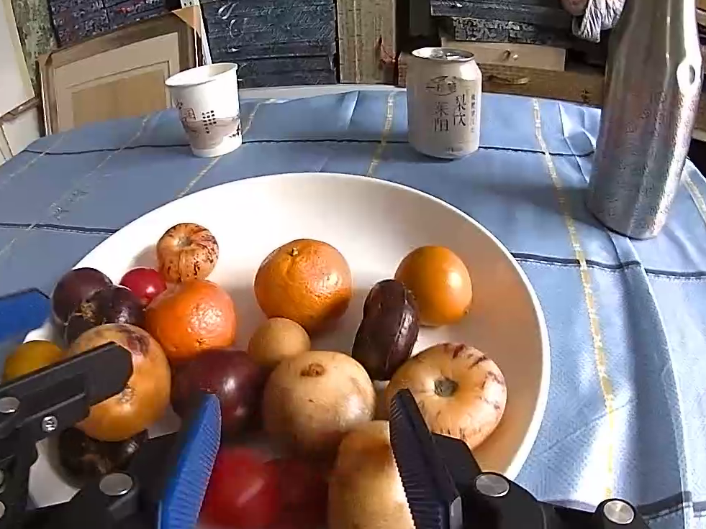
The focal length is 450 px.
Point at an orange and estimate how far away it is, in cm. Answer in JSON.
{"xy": [305, 277], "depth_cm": 20.2}
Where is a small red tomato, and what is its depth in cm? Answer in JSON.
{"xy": [241, 497], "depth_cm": 13.2}
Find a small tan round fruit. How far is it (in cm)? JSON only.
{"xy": [369, 517], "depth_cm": 11.7}
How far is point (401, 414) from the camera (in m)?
0.109
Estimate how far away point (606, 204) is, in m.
0.265
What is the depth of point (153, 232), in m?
0.276
